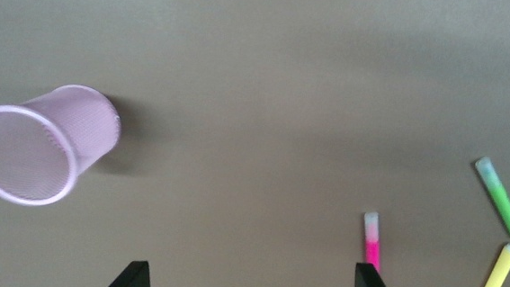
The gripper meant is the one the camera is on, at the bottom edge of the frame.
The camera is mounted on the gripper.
how much do we translate the arm in the plane at right angles to the fingers to target the pink cup
No need to be exact. Answer: 0.23 meters left, then 0.06 meters up
To center the gripper on the pink marker, go left or right? Answer: right
